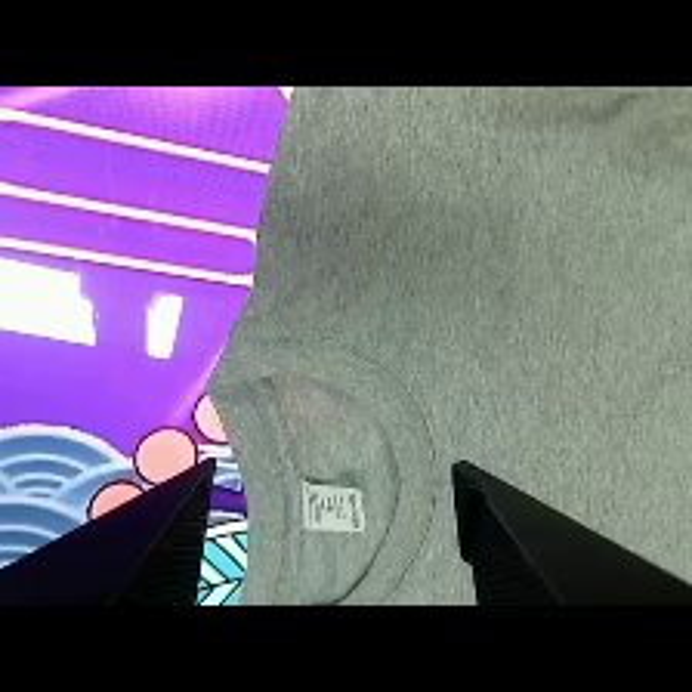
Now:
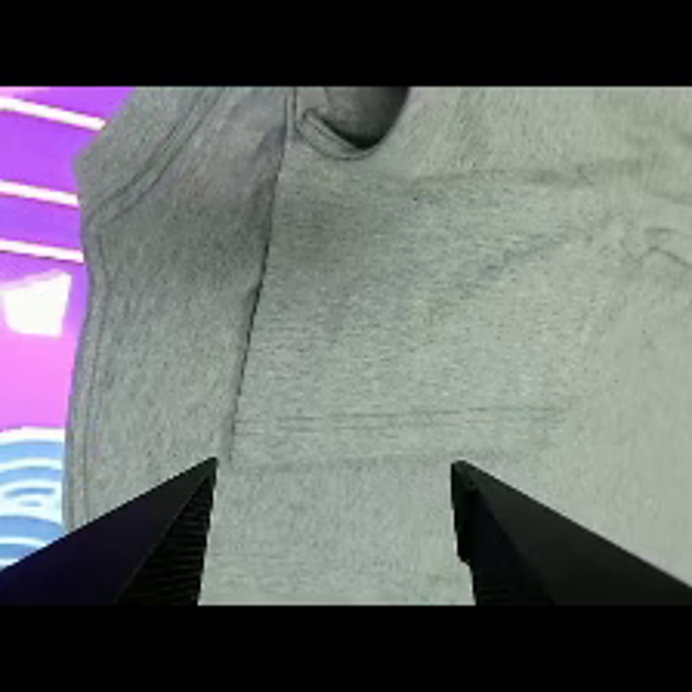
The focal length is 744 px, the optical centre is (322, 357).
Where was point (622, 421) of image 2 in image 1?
[658, 433]
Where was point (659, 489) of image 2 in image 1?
out of view
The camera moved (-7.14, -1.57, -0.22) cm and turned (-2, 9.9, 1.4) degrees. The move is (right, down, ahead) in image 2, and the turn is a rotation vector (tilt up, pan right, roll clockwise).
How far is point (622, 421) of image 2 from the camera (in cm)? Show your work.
Same point in image 1: (658, 433)
Lens distortion: small
Without the rotation = (658, 433) rotated by (2, -9.9, -1.4) degrees = (514, 397)
Shift in x = 514 - 622 = -108 px
Pixels from centre = 514 - 322 = 192 px
Depth = (focal length × move right - pixels from centre × move ahead) / shift = (744 × (-7.14) - 192 × (-0.22)) / (-108) = (-5312.16 - (-42.24)) / (-108) = -5269.92 / (-108) = 48.8 cm
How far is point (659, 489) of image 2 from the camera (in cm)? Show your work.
Same point in image 1: out of view, so can't triangulate
Depth ≈ 52.5 cm
